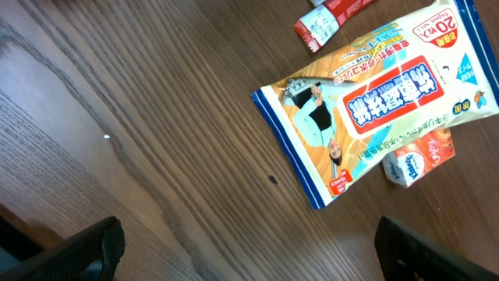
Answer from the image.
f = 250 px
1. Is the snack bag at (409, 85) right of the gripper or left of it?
right
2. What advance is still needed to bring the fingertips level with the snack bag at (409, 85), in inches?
6.3
